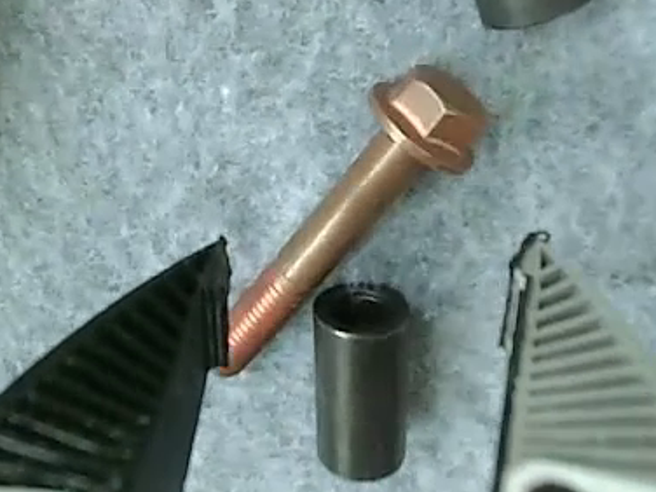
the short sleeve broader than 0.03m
no
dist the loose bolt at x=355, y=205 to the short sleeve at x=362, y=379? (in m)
about 0.033m
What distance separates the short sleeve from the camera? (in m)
about 0.143m
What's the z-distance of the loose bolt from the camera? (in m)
about 0.138m
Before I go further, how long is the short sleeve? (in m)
about 0.038m
